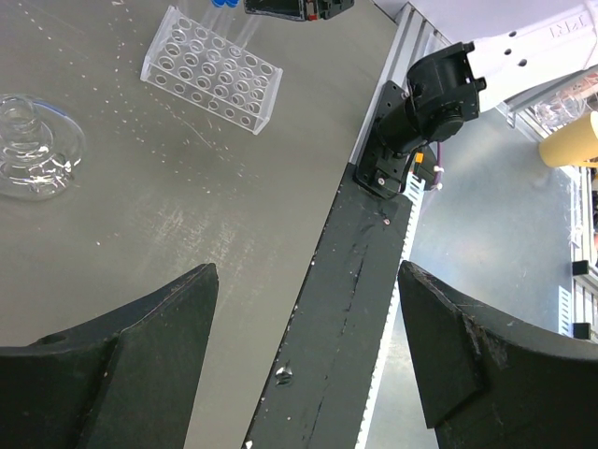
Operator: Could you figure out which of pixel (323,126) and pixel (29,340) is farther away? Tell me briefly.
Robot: Pixel (323,126) is deeper.
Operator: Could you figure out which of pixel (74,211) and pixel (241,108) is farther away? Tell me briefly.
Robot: Pixel (241,108) is deeper.
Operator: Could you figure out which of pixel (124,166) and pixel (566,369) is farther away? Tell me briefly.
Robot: Pixel (124,166) is deeper.
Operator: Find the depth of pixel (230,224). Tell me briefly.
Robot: Approximately 37.5 cm.
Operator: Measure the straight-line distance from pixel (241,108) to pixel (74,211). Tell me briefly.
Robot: Roughly 20.8 cm.
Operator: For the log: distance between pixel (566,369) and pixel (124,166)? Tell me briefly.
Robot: Around 35.9 cm.
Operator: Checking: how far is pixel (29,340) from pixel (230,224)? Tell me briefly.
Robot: It comes to 18.8 cm.
